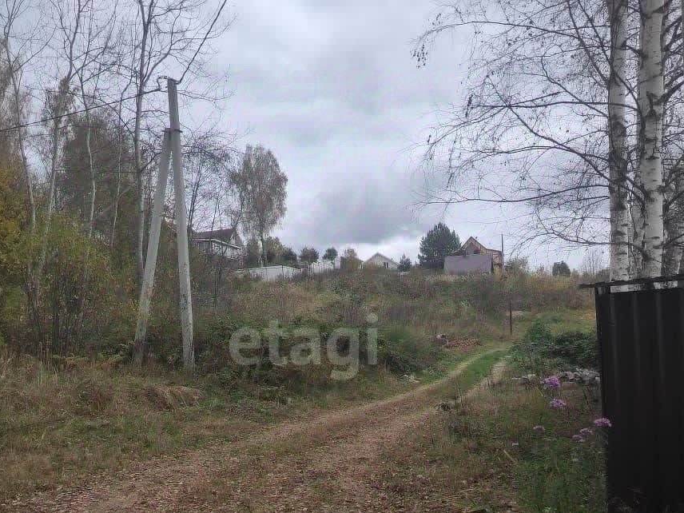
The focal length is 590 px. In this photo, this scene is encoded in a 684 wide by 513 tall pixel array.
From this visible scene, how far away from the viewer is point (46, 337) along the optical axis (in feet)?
35.1

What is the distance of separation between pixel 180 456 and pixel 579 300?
28545 mm

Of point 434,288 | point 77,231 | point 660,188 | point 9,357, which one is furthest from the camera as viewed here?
point 434,288

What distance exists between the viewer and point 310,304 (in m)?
24.7

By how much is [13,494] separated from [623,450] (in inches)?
211

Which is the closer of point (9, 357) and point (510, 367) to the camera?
point (9, 357)

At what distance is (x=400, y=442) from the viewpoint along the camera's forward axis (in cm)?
769

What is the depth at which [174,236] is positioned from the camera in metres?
22.0

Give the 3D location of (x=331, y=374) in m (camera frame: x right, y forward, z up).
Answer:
(-0.24, 12.51, -2.51)

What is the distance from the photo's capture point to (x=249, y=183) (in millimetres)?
37350

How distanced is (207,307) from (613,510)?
13.5 meters

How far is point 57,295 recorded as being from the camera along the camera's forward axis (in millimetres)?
10896

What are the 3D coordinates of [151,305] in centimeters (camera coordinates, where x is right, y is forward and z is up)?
(-433, 1306, -112)

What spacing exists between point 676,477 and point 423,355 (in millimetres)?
12267

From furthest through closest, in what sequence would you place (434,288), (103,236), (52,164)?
(434,288) → (103,236) → (52,164)

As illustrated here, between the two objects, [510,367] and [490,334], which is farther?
[490,334]

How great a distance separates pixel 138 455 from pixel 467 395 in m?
6.07

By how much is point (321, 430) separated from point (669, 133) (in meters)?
6.16

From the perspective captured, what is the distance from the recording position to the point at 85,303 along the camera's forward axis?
1159 cm

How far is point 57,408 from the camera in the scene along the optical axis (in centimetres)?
818

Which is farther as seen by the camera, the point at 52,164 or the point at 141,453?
the point at 52,164

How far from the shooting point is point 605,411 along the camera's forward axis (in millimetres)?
4447

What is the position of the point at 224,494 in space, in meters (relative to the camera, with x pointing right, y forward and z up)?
(-1.15, 5.68, -2.33)
